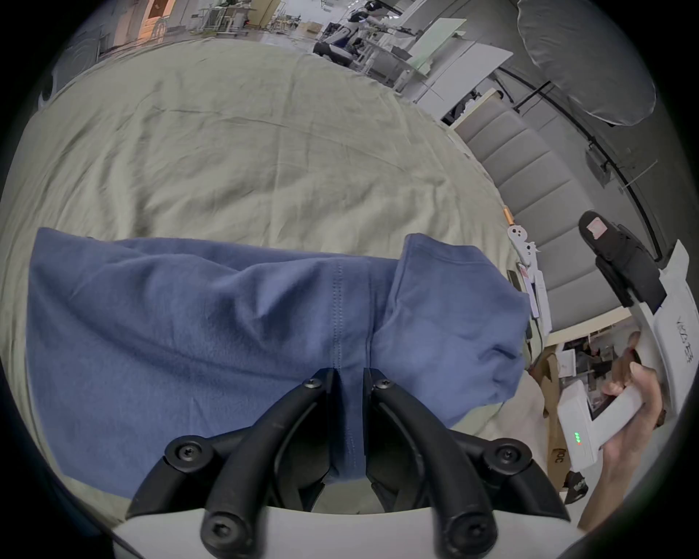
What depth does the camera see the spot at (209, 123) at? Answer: ~145 mm.
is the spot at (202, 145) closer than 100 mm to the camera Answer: Nope.
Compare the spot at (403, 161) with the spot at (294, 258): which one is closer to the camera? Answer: The spot at (294, 258).
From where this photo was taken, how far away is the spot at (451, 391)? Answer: ~137 mm.
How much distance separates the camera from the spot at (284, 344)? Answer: ~112 mm.
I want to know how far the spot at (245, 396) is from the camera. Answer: ~95 mm.
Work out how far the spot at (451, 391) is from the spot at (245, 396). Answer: ~148 mm.
